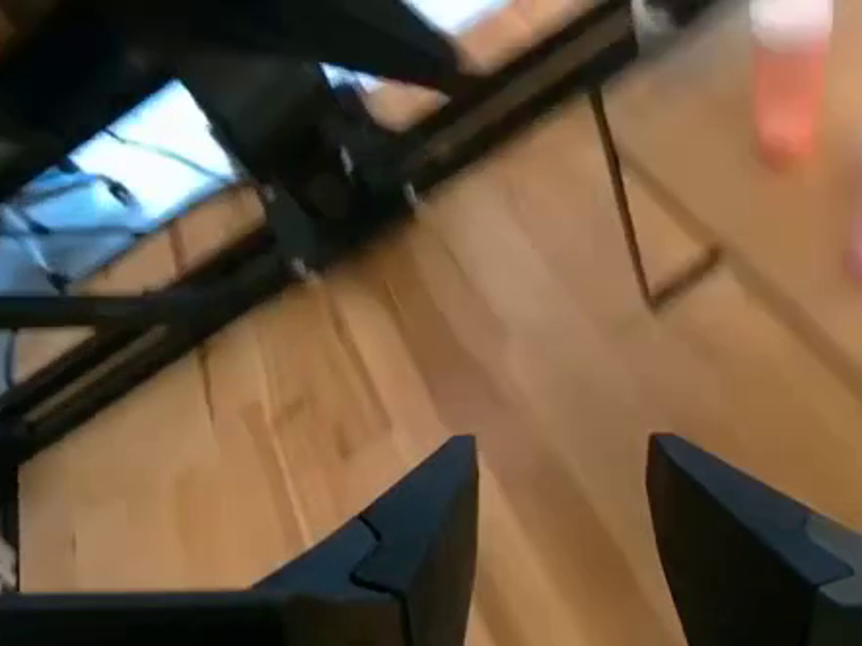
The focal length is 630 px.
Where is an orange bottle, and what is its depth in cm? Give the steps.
Location: (792, 86)
Edges: (754, 83), (824, 83)
Span in the image = 824 - 754 = 70 px
Actual span: about 2.5 cm
Distance from the camera = focal length * actual span / span in the image = 630 * 2.5 / 70 = 22.5 cm
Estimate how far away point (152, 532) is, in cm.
45.6
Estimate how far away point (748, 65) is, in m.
0.291
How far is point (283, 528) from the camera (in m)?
0.423
